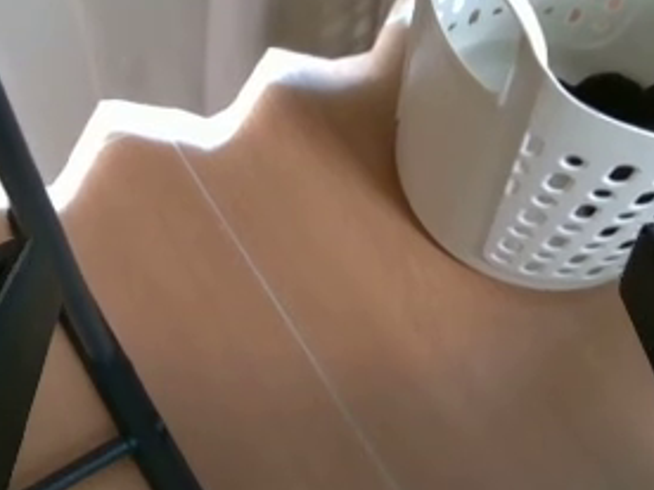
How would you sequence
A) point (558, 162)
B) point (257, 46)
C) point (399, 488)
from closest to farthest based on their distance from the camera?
point (558, 162) < point (399, 488) < point (257, 46)

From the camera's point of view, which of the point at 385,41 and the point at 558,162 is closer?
the point at 558,162

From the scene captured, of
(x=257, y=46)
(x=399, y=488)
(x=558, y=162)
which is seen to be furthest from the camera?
(x=257, y=46)

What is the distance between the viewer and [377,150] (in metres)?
0.891

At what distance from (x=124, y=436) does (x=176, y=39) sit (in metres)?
0.380

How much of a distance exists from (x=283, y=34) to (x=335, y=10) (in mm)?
63

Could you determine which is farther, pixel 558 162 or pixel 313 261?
pixel 313 261

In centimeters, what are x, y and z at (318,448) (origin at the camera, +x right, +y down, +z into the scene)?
(-0.9, 19.2, 72.6)

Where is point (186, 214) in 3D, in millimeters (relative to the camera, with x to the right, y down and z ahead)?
(-152, -33, 829)

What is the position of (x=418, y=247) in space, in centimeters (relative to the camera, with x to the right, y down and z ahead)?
(9.6, 0.2, 83.9)

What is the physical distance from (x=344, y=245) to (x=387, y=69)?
0.238 meters

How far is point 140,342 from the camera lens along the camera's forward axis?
2.479 ft

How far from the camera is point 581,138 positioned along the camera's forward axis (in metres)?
0.541

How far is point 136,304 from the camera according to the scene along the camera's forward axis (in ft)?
2.539

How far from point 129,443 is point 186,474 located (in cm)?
5.9

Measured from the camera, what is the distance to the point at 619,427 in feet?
2.525

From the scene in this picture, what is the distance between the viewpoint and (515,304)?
32.27 inches

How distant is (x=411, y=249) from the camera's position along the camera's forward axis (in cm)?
83.7

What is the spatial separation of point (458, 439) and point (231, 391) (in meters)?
0.224

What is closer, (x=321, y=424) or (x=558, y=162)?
(x=558, y=162)

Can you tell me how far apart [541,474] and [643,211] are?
10.82 inches

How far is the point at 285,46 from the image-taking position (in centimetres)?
88.1

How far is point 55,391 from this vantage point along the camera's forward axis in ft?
2.368
